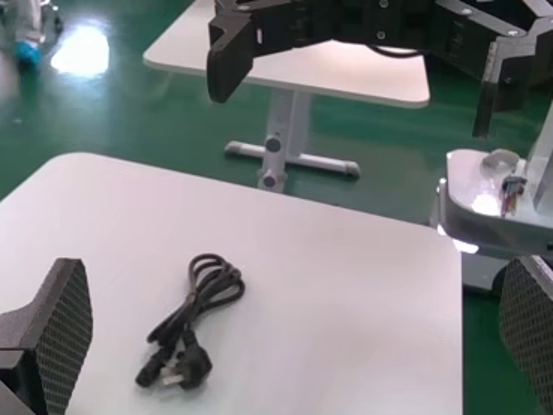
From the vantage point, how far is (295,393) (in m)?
0.624

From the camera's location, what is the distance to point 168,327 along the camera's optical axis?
0.663 meters

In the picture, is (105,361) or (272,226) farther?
(272,226)

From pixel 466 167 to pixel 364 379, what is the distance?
62.60 inches

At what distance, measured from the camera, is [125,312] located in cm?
69.7

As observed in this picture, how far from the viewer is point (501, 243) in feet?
6.332

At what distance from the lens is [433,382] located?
0.654m

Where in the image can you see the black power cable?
(188,324)

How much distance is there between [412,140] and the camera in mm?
2989

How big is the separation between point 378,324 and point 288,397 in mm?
155

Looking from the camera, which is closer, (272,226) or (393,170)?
(272,226)

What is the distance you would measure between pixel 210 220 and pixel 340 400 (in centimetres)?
33.2

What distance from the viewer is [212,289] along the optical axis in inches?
28.14

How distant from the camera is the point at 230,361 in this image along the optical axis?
648 millimetres

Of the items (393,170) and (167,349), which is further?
(393,170)

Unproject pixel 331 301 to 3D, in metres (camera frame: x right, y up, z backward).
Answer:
(0.063, -0.109, -0.748)

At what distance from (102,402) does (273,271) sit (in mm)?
270

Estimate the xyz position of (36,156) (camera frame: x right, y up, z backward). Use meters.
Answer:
(-0.947, 0.201, -2.543)
